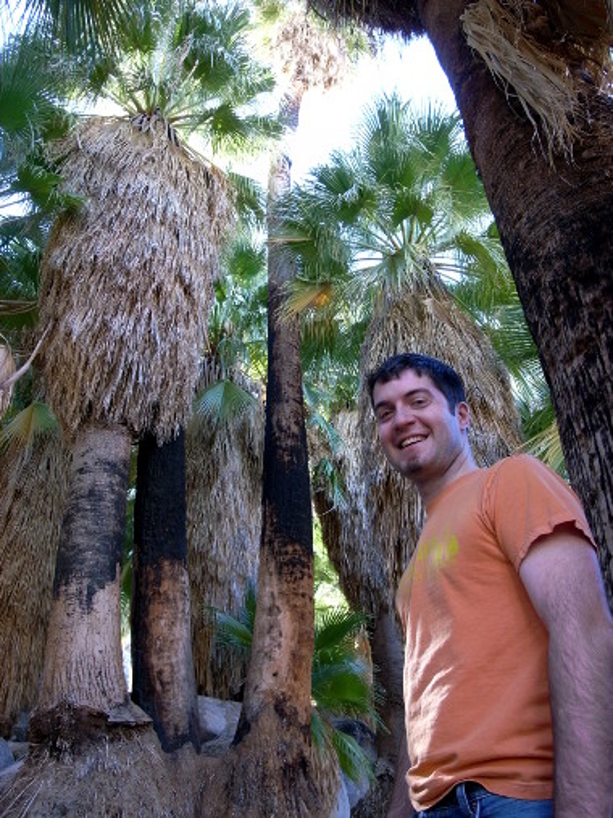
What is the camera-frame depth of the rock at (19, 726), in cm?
864.1
